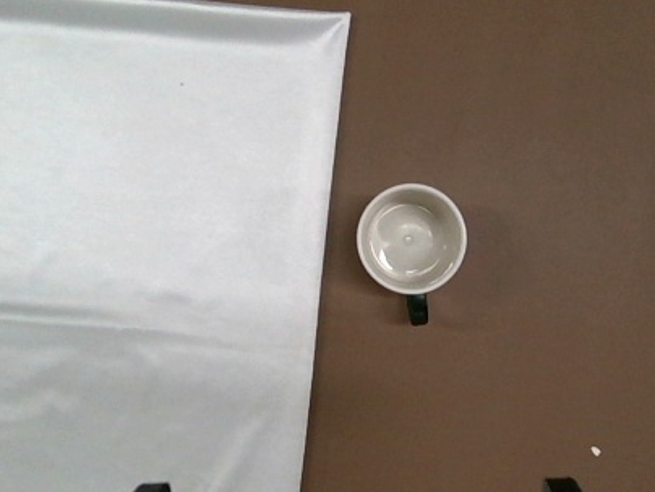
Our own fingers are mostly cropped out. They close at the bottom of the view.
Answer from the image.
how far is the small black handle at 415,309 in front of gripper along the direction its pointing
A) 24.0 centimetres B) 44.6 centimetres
B) 44.6 centimetres
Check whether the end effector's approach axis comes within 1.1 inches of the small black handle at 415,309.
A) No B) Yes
A) No
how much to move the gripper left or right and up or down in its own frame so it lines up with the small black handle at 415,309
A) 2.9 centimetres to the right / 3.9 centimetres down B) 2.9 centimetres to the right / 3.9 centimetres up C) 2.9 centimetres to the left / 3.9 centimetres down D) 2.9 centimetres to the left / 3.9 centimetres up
A) 2.9 centimetres to the right / 3.9 centimetres down
